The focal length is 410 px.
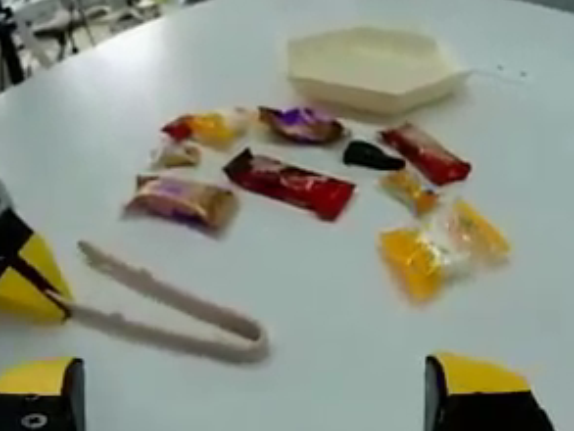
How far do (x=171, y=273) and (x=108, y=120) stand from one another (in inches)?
10.02

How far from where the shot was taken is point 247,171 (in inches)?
12.06

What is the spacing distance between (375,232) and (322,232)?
1.37 inches

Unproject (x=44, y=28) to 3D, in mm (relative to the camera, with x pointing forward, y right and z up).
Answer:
(2100, -1537, 1157)

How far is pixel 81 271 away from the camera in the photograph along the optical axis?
0.253 meters

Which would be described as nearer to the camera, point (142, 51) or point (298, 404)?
point (298, 404)

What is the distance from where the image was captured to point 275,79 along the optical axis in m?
0.472

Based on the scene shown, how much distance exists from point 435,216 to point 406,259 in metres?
0.057

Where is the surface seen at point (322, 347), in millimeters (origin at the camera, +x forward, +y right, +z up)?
(207, 19, -69)

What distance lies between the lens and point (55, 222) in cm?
29.2

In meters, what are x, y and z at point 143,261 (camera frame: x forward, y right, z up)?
(0.258, -0.092, -0.031)

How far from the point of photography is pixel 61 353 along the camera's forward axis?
203 millimetres

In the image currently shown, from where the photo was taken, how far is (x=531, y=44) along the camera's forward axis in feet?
1.829

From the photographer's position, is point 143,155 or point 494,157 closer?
point 494,157

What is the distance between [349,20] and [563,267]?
58.0 centimetres

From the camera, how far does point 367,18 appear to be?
67.0cm

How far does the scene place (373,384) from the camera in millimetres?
188

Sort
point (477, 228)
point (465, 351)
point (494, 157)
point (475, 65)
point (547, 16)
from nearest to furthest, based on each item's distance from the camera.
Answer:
1. point (465, 351)
2. point (477, 228)
3. point (494, 157)
4. point (475, 65)
5. point (547, 16)

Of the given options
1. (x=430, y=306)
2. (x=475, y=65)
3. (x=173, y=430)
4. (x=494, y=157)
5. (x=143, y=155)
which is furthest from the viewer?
(x=475, y=65)

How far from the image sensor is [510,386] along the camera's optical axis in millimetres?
86

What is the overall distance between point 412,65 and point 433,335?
1.206ft

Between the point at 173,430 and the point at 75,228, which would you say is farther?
the point at 75,228

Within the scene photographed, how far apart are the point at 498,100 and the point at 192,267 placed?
0.361 m
